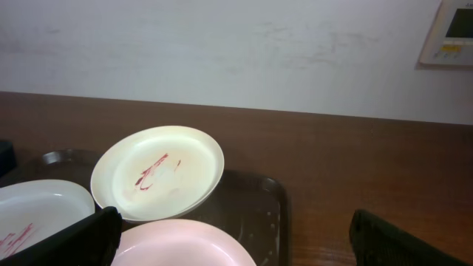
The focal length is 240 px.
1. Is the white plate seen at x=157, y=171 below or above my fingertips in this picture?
above
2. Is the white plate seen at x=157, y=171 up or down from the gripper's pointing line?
down
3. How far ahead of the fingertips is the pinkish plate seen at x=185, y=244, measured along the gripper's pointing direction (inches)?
approximately 4.6 in
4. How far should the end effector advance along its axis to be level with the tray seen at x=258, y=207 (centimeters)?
approximately 18.4 cm
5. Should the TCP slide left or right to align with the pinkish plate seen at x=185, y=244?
left
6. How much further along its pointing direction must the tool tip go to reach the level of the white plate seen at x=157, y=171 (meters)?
approximately 0.235 m
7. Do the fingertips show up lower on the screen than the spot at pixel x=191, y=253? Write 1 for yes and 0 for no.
0
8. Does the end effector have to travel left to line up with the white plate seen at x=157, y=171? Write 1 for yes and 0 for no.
1
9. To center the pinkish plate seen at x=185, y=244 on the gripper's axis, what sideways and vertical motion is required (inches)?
2.2 in to the left and 5.9 in down
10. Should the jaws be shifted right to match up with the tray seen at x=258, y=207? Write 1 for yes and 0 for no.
1
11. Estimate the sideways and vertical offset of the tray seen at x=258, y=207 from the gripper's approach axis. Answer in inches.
1.2 in to the right and 6.2 in down
